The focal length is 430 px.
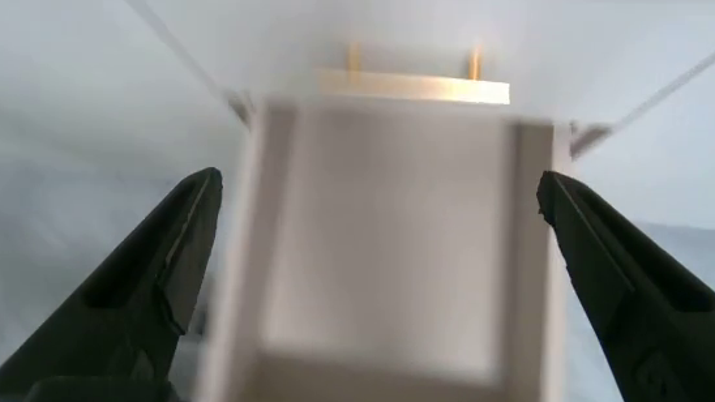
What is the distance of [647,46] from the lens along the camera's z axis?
0.897ft

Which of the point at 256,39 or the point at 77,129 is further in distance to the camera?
the point at 77,129

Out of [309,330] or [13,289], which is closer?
[309,330]

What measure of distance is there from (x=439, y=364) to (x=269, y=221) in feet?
0.977

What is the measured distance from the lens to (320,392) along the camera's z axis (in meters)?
0.589

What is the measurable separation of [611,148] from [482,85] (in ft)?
0.701

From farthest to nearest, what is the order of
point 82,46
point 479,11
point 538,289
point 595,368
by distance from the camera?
point 595,368
point 538,289
point 82,46
point 479,11

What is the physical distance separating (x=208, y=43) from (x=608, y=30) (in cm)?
27.6

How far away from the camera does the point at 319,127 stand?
24.87 inches

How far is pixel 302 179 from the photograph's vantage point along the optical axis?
62.7 cm

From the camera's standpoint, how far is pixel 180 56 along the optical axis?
351 mm

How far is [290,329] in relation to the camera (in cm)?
60.2

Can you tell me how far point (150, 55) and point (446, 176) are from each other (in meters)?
0.412

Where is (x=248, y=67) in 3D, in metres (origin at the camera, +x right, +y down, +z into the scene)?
(-0.092, -0.113, 0.359)

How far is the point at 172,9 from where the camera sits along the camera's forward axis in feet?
0.935

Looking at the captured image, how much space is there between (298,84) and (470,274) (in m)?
0.366

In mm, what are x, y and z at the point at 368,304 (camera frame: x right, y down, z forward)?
(16, 145, 605)

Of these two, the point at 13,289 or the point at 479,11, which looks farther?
the point at 13,289

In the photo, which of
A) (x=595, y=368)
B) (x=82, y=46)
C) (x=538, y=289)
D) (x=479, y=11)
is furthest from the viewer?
(x=595, y=368)

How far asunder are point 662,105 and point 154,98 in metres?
0.473

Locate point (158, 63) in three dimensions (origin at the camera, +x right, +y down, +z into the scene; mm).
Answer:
(-172, -119, 366)

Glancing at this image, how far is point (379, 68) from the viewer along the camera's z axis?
338mm

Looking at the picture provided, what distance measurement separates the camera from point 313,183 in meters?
0.630
